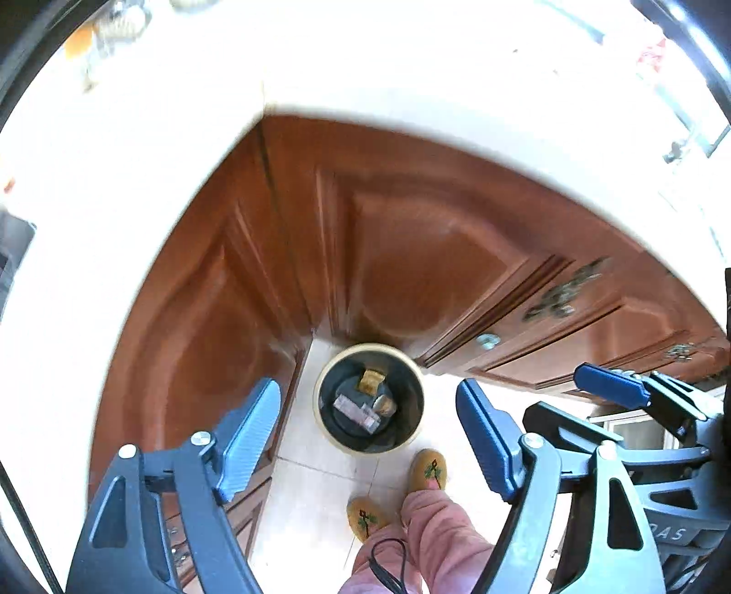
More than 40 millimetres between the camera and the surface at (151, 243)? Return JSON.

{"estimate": true}

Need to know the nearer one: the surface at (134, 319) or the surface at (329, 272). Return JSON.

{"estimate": "surface at (134, 319)"}

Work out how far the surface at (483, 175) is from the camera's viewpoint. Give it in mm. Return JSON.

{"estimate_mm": 177}

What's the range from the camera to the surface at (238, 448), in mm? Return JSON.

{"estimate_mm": 77}

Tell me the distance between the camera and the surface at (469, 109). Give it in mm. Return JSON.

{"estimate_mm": 130}

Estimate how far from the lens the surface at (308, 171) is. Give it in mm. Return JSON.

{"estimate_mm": 228}

